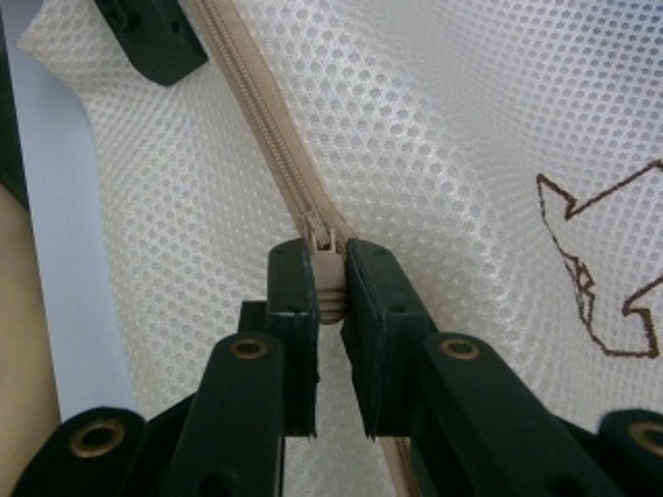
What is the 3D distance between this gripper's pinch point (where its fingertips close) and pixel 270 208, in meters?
0.022

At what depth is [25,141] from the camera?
0.154 metres

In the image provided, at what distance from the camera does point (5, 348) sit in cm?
16.9

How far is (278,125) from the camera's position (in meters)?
0.110

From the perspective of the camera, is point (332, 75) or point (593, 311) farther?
point (593, 311)

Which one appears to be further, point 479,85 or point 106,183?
point 479,85

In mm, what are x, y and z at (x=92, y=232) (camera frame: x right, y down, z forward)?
(-82, -5, 147)

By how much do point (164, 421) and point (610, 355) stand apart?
0.135 metres

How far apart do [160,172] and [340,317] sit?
8.3cm

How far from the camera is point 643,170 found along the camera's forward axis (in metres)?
0.160

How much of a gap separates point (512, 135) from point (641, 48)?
0.055 metres

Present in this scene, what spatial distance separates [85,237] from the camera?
0.146 meters

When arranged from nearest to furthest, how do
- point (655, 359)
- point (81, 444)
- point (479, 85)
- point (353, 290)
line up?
point (81, 444) < point (353, 290) < point (655, 359) < point (479, 85)

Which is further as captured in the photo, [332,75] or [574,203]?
[574,203]

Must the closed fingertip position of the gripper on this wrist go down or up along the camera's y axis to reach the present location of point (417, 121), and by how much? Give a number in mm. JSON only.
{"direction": "up", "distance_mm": 40}

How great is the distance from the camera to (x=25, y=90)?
0.160 m

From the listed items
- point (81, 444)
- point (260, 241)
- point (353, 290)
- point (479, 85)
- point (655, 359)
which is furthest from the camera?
point (479, 85)

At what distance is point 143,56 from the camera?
5.22 inches

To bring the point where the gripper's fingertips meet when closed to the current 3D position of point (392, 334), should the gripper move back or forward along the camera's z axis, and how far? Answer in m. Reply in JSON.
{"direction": "back", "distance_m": 0.039}

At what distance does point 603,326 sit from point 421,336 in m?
0.101

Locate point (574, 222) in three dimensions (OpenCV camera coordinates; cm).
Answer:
(8.0, -0.9, 15.7)

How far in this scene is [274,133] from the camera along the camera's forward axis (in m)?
0.106

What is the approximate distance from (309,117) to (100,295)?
9.0 centimetres

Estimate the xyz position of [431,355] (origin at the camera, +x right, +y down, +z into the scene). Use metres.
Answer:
(0.015, 0.016, 0.068)

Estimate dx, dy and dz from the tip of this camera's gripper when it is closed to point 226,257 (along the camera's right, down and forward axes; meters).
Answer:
(-0.026, -0.004, 0.007)

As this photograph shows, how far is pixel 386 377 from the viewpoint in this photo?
0.076m

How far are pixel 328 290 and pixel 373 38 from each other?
7.5cm
